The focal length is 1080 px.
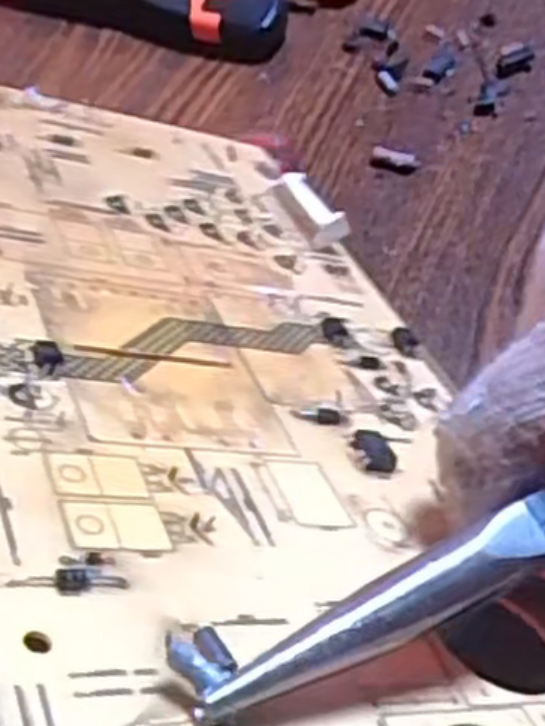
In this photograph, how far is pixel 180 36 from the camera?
435 mm

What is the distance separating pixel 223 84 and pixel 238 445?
0.25 m

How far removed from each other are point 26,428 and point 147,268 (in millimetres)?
79

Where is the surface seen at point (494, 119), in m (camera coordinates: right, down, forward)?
(0.079, -0.086, 0.392)

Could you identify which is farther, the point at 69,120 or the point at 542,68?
the point at 542,68

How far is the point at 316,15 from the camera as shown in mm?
447

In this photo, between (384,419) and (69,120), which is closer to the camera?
(384,419)

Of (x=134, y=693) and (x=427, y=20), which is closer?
(x=134, y=693)

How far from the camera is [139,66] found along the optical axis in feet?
1.42

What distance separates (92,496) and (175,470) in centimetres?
2.0

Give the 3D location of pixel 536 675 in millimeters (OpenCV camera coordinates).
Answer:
(44, 52, 178)

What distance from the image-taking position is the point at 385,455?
21.6 cm

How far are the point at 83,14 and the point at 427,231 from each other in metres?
0.19

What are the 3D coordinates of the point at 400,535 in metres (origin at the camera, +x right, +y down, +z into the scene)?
(0.024, 0.032, 0.198)

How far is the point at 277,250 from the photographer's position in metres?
0.29

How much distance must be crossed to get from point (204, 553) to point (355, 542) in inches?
1.24

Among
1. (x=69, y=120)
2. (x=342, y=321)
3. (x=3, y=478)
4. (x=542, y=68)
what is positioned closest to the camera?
(x=3, y=478)

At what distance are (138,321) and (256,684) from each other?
0.11 m

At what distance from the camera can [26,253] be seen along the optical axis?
235mm

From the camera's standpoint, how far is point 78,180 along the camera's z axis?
282 millimetres

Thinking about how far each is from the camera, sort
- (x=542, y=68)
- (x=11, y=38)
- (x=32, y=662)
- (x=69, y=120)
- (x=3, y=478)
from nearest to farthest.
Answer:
(x=32, y=662) → (x=3, y=478) → (x=69, y=120) → (x=542, y=68) → (x=11, y=38)

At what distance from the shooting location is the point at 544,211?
14.28 inches

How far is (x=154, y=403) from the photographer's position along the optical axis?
0.20 m
